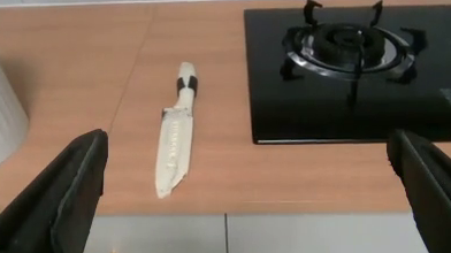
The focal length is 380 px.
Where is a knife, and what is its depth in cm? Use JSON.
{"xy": [176, 127], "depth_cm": 43.3}
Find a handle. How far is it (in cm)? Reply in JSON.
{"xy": [186, 84], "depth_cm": 48.5}
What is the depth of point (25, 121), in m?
0.47
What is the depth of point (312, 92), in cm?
48.7
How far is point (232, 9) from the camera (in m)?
0.65
